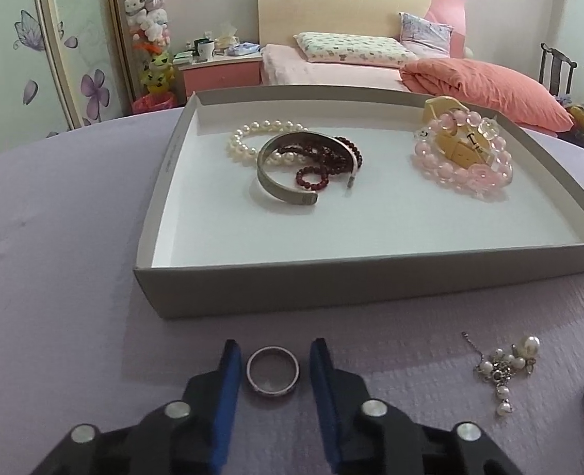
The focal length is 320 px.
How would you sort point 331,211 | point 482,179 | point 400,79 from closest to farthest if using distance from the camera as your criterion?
point 331,211 < point 482,179 < point 400,79

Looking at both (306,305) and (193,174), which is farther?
(193,174)

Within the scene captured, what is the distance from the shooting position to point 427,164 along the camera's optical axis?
22.6cm

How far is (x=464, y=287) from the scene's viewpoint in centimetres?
14.5

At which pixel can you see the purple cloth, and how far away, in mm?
(19, 349), 113 mm

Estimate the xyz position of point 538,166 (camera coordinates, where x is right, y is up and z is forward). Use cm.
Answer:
(24.5, 7.9, 24.0)

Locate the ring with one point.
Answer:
(272, 371)

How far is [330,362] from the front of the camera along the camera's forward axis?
0.100m

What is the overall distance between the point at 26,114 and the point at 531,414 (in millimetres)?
1352

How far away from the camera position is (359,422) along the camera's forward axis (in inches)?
2.77

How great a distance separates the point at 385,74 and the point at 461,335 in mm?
1625

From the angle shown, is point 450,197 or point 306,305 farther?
point 450,197

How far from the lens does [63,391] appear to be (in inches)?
4.06

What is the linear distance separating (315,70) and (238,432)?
5.136 ft

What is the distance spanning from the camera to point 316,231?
0.177m

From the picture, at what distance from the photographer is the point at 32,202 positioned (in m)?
0.203

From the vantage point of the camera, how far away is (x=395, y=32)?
5.780 feet

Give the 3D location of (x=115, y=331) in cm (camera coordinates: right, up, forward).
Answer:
(-8.3, -4.2, 12.8)

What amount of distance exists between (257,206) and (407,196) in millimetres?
101
